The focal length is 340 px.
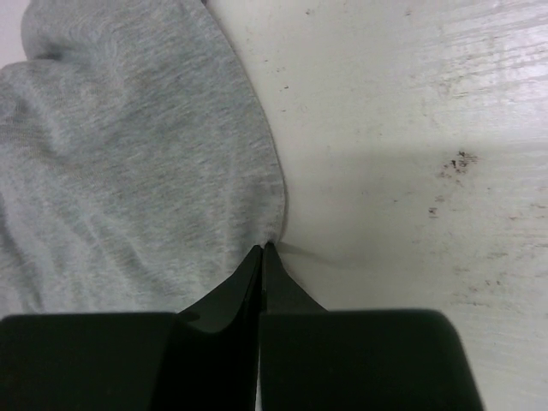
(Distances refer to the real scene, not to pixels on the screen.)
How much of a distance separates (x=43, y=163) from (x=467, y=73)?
23.1 centimetres

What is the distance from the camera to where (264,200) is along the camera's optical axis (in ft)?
0.50

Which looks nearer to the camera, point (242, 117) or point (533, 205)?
point (533, 205)

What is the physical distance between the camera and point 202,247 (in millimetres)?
176

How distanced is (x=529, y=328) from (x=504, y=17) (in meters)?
0.10

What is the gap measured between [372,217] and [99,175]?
15.2 centimetres

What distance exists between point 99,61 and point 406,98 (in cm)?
15.4

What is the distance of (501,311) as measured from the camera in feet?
0.37

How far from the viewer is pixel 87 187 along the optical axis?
19.6 cm

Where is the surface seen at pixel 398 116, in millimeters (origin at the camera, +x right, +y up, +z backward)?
(43, 32, -117)

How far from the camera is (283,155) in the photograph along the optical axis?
143mm

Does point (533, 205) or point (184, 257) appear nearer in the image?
point (533, 205)

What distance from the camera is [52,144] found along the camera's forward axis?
19.9cm

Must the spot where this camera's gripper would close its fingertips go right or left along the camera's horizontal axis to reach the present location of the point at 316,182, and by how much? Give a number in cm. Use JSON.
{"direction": "right", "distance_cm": 2.2}

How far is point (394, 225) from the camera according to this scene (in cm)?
12.5

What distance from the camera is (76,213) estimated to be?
217mm

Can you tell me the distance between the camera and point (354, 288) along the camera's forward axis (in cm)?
13.8

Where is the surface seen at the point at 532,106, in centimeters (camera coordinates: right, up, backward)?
(7.6, 3.0, -9.8)

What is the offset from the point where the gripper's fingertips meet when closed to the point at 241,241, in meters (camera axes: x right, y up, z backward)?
(-0.012, 0.003, -0.013)

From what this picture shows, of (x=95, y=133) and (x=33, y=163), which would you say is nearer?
(x=95, y=133)

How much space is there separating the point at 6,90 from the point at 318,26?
19.5 cm

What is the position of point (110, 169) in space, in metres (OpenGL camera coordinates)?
(-0.093, 0.022, -0.188)

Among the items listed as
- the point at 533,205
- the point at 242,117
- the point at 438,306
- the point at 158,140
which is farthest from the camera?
the point at 158,140

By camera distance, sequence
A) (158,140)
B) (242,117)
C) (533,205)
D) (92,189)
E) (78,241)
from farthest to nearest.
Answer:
(78,241), (92,189), (158,140), (242,117), (533,205)

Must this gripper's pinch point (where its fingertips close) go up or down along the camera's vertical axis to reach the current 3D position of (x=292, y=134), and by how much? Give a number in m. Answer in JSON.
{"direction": "up", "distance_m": 0.050}

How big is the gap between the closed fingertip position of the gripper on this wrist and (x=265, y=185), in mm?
29

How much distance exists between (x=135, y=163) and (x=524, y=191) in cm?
17.2
